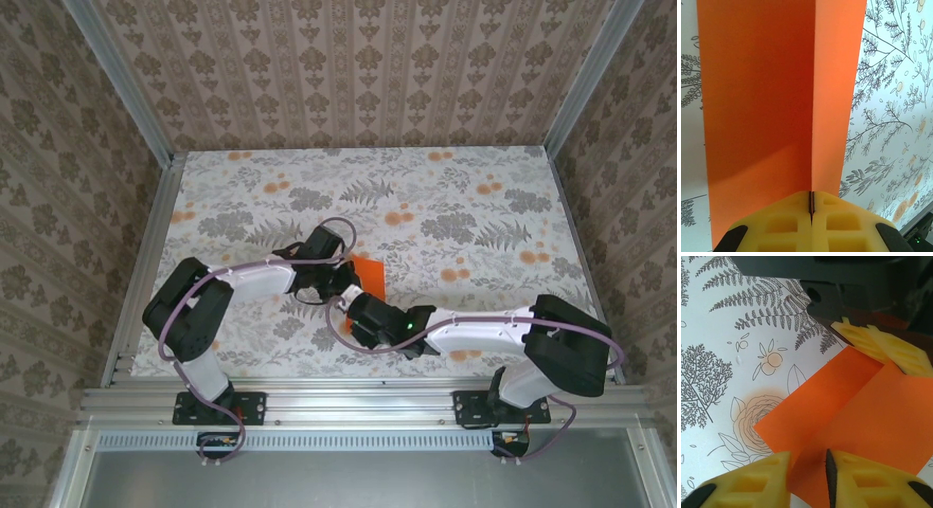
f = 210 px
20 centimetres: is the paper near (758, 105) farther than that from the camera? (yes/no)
no

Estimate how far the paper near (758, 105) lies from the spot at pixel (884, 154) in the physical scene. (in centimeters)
15.4 centimetres

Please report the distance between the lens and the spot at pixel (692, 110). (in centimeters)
8.4 centimetres

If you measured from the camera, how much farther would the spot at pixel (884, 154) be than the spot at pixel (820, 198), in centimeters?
12.6 centimetres

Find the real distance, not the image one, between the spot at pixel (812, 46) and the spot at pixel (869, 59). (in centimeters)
5.6 centimetres

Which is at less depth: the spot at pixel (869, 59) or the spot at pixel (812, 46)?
the spot at pixel (812, 46)

